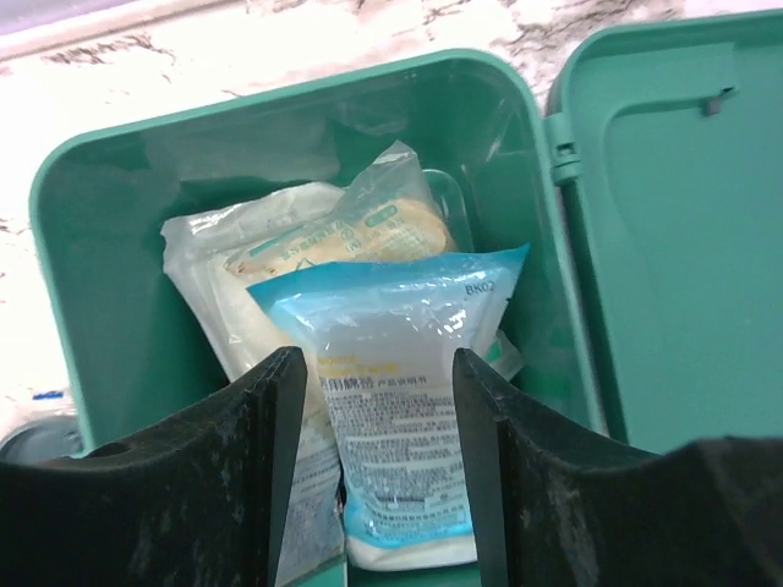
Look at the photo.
What's the approach distance from the fingertips to the white gauze packet at (384, 327)? Answer in a sentence.
In the gripper's forward direction, the gap from the tips to the white gauze packet at (384, 327) measures 2.4 centimeters.
teleop check: sideways distance from claw to the white gauze packet at (384, 327)? Answer in a sentence.
Compared with the fingertips, the white gauze packet at (384, 327) sits off to the side by 0.2 centimeters to the right.
